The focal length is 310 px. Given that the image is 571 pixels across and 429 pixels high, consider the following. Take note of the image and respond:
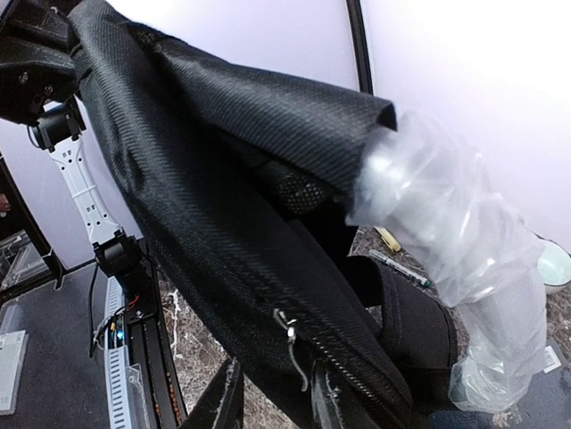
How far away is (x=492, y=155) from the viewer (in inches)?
21.57

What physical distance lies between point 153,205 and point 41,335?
27.62 inches

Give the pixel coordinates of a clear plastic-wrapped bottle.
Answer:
[464, 241]

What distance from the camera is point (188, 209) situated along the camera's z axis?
0.076 metres

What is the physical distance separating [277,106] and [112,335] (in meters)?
0.584

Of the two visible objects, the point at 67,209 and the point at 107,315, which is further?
the point at 67,209

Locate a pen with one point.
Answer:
(397, 266)

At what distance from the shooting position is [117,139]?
0.259 feet

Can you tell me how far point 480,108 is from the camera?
0.534 meters

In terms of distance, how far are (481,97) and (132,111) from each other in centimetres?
69.0

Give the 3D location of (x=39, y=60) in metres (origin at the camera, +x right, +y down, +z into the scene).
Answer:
(-0.118, -0.077, 0.106)

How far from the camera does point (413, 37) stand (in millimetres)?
614

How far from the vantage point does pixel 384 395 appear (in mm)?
85

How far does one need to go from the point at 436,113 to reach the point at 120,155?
763 millimetres

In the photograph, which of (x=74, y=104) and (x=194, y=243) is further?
(x=74, y=104)

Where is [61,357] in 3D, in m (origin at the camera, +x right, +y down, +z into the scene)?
(-0.422, 0.278, 0.449)

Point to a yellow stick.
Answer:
(385, 238)

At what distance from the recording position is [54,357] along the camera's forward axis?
0.450 meters

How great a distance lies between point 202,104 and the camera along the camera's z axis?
0.076m

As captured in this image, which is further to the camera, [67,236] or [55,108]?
[67,236]
